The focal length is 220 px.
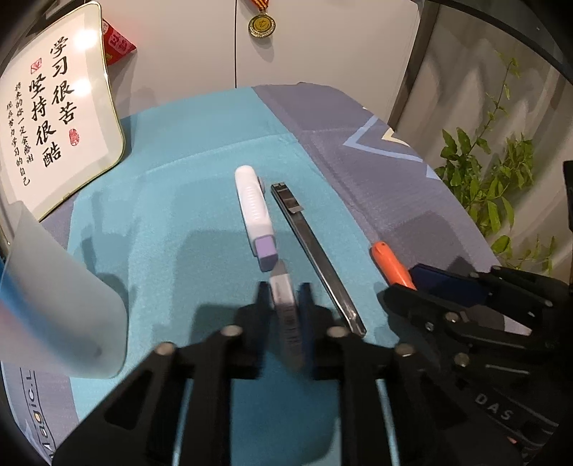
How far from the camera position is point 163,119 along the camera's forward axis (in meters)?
0.239

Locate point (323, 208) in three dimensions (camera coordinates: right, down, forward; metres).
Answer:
(0.028, -0.020, 0.169)

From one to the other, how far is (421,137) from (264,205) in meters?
0.803

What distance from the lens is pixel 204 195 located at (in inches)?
6.56

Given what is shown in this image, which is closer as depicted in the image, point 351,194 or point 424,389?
point 424,389

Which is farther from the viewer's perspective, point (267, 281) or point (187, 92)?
point (187, 92)

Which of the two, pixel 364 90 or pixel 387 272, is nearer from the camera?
pixel 387 272

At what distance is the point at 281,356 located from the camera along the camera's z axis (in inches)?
4.27

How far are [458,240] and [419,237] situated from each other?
0.176 ft

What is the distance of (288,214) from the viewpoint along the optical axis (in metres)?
0.156

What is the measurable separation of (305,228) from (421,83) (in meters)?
0.798

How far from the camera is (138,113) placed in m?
0.255

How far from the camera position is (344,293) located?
130mm

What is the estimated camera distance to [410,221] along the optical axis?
172 millimetres

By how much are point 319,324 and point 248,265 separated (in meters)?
0.066

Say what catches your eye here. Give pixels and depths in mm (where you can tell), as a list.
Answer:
- tabletop [161,215]: 153 mm
- grey pen [286,315]: 116 mm
- frosted cup [61,304]

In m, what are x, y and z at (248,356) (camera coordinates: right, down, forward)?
(-0.014, 0.045, 0.070)

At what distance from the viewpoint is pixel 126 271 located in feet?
0.409
